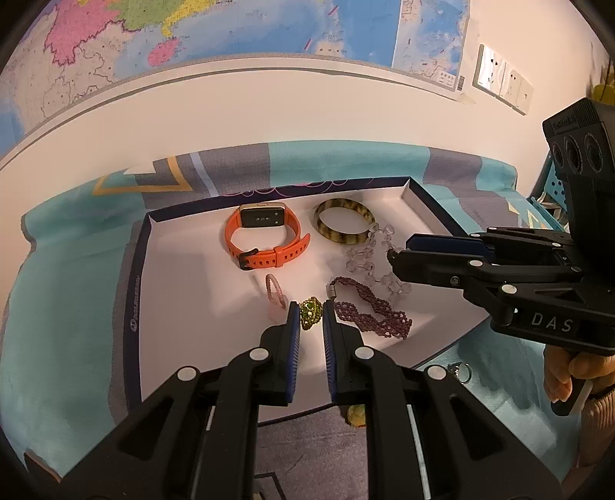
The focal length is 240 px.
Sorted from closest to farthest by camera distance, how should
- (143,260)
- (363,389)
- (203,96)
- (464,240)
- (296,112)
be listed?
(363,389) → (464,240) → (143,260) → (203,96) → (296,112)

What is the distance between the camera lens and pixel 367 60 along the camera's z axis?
8.58 inches

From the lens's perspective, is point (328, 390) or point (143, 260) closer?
point (328, 390)

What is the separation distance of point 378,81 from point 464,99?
0.182 metres

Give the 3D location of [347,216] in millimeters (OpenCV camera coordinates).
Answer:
(40, -34, 246)

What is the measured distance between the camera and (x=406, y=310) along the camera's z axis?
173 millimetres

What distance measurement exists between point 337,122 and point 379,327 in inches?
9.81

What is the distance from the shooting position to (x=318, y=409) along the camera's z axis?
99 mm

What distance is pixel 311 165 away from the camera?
28.5 centimetres

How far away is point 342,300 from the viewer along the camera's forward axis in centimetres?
17.5

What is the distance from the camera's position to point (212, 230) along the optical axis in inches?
8.26

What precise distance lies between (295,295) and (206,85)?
23.8 centimetres

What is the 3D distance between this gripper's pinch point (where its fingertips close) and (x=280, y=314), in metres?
0.040

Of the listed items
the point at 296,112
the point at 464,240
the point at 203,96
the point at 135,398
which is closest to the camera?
the point at 135,398

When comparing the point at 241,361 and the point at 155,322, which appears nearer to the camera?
the point at 241,361

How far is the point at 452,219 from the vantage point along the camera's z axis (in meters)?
0.218

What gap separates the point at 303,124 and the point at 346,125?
0.060 meters

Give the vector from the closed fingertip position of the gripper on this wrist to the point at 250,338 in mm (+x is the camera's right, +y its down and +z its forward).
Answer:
(-40, 26, 17)

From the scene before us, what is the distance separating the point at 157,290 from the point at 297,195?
15.7cm

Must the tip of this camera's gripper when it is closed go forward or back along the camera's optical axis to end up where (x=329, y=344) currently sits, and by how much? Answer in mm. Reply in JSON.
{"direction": "back", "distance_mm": 42}

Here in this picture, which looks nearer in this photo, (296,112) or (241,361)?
(241,361)

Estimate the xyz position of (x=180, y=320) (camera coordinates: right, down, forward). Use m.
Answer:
(-0.091, 0.052, 0.145)

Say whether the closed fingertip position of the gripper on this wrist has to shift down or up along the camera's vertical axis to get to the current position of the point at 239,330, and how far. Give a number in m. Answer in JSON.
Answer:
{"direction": "down", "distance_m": 0.021}

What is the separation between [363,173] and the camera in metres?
0.311

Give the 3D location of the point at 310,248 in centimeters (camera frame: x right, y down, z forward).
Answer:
(0.1, 0.0, 20.9)

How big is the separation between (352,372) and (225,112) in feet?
0.898

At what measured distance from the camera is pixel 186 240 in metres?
0.197
